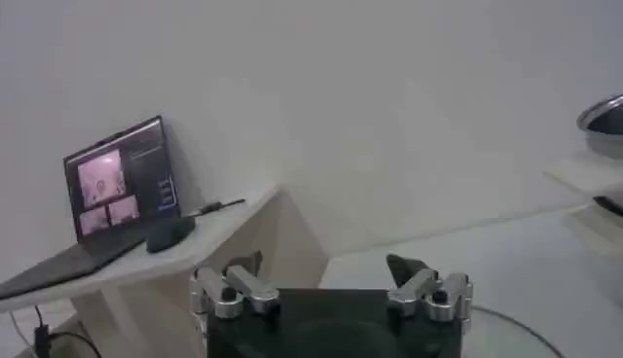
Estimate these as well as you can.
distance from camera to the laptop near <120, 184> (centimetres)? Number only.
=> 83.9
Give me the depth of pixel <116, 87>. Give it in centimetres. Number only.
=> 82.8
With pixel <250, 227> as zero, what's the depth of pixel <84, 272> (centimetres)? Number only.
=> -27.1
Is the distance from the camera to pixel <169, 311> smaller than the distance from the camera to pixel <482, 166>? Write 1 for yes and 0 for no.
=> 0
